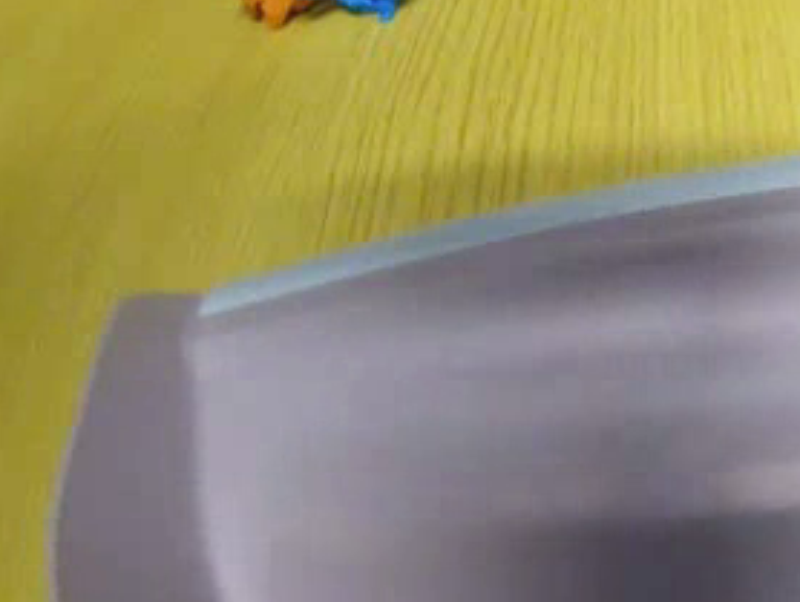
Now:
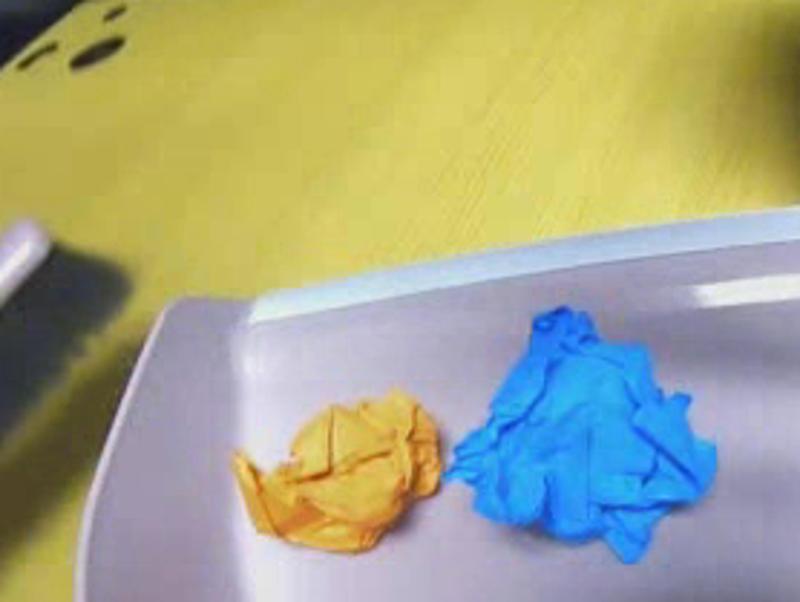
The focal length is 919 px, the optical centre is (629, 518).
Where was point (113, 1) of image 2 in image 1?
out of view
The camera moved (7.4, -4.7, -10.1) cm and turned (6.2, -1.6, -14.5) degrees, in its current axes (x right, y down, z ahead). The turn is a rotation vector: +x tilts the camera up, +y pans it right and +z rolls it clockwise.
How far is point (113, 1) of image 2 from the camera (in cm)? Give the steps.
Match in image 1: out of view, so can't triangulate
Depth ≈ 59.5 cm
